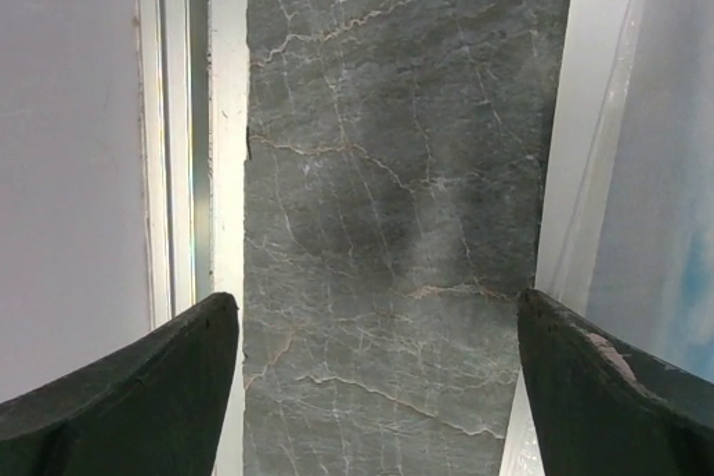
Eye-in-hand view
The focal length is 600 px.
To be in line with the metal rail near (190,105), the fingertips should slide 6.1 cm to the left.
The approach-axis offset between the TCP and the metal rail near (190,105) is 7.6 cm.
